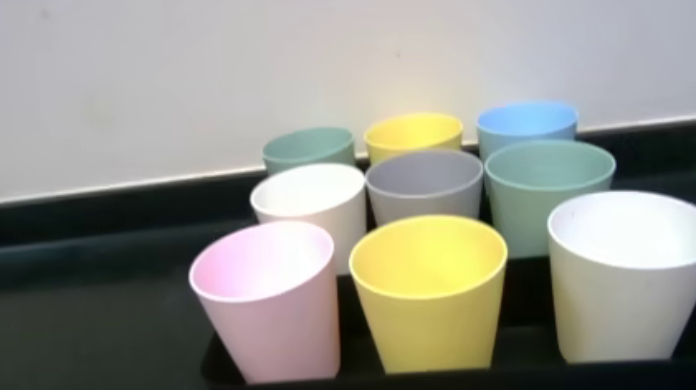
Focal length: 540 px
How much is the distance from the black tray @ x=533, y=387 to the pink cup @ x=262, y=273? ~15.3 cm
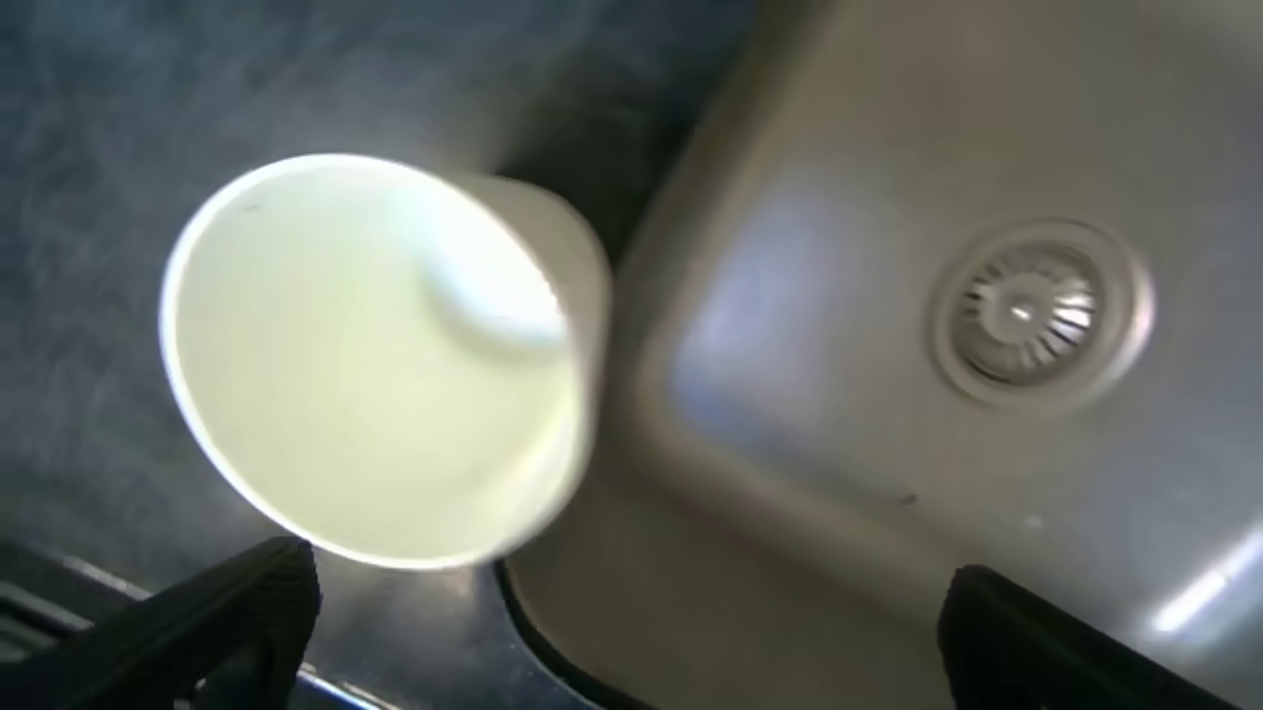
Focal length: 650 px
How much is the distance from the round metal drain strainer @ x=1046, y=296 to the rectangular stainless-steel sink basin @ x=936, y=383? ~3.7 cm
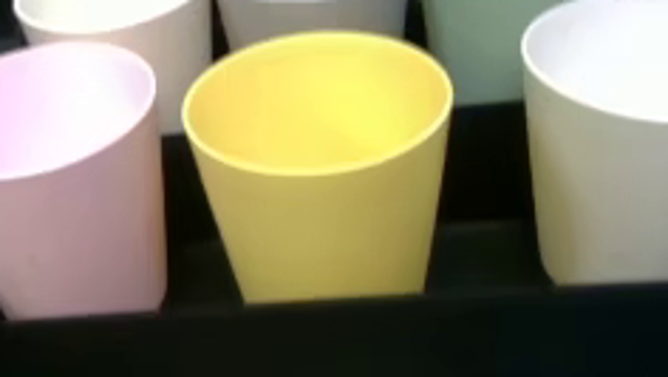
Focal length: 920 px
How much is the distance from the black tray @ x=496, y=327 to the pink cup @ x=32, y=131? ~15.3 cm
